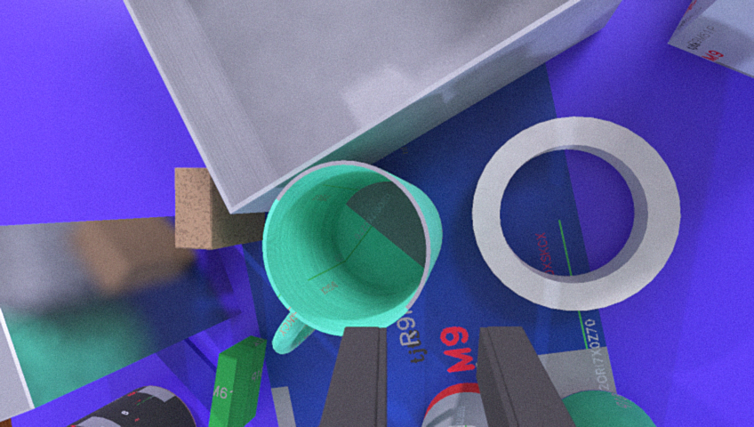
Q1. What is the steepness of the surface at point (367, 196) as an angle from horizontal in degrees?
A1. 0°

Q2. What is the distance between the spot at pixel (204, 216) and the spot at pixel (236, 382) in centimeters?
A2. 11.0cm

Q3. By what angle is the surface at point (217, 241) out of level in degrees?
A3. 90°

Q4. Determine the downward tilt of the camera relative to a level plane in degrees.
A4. 76°

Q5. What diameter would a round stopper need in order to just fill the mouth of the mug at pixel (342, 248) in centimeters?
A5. 7.7cm

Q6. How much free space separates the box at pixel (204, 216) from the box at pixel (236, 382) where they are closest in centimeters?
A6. 6.8cm

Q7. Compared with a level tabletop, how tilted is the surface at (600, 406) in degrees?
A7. 90°

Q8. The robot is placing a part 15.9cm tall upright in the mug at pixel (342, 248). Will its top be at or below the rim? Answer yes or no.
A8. no

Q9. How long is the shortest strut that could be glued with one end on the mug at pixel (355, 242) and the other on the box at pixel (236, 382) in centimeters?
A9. 4.1cm

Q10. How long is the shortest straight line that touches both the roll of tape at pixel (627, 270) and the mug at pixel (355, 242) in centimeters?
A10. 1.9cm

